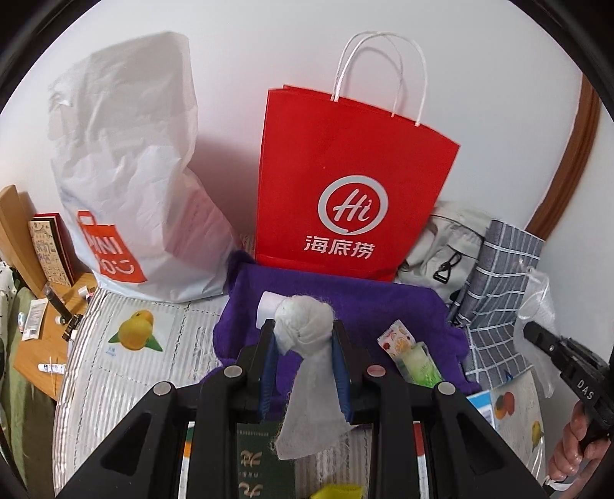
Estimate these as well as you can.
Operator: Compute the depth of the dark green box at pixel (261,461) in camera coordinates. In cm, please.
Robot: roughly 15.2 cm
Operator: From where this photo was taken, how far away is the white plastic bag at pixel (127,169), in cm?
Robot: roughly 14.1 cm
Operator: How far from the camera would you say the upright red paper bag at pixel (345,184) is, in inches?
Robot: roughly 9.8 in
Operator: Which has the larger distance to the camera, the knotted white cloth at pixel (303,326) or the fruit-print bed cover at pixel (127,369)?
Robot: the fruit-print bed cover
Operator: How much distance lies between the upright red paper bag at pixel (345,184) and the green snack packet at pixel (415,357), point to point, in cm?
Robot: roughly 23.8 cm
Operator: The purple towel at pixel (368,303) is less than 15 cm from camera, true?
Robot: no
